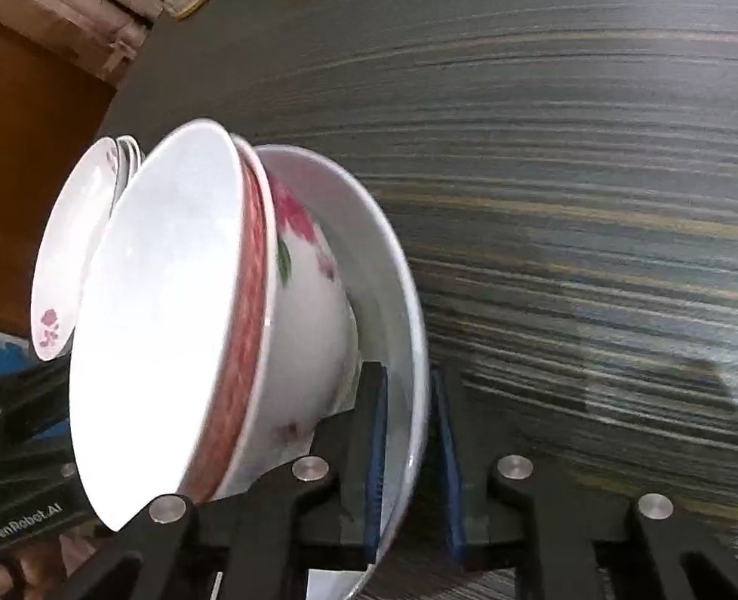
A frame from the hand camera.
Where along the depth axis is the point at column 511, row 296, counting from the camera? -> Looks like 0.140 meters.
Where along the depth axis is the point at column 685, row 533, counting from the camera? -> Looks like 0.056 meters.
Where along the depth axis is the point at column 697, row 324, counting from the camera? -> Looks like 0.105 meters.
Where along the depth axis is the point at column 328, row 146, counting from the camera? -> Looks like 0.207 meters.
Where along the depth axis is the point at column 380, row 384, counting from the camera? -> Looks like 0.107 meters.
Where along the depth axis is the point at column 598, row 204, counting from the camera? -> Looks like 0.129 meters.
